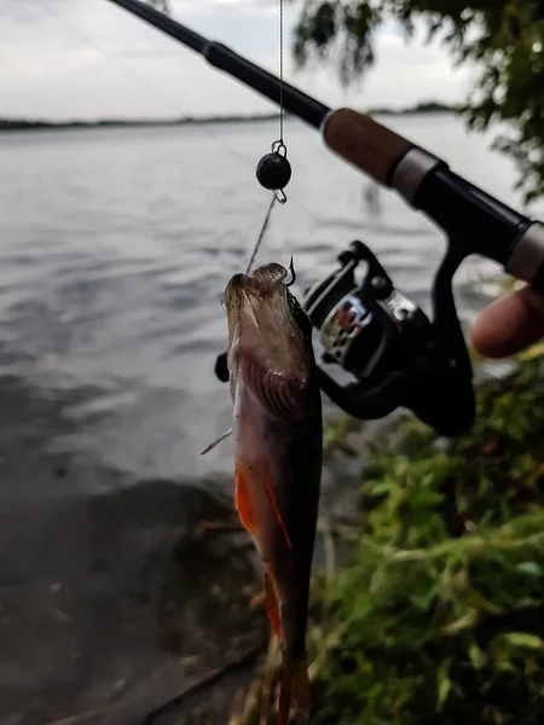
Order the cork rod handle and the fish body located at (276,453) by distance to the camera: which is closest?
fish body
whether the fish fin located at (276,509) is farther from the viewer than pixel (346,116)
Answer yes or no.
No
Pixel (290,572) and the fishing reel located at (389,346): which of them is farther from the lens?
fishing reel located at (389,346)
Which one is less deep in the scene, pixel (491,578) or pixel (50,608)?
pixel (491,578)
